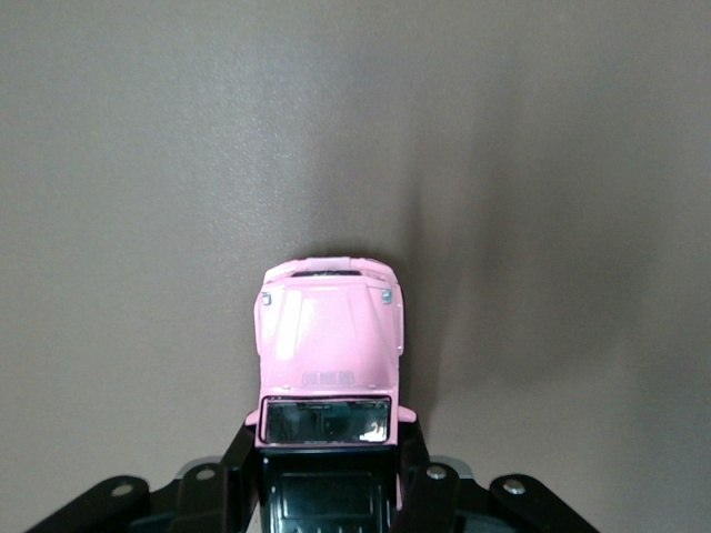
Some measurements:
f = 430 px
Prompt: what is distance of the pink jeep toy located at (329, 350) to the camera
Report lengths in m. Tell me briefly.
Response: Roughly 0.131m from the viewpoint.

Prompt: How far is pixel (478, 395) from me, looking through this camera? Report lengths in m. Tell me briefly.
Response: About 0.180m from the camera.

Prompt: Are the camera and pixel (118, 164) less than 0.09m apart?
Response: Nope

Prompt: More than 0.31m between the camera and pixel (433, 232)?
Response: Nope

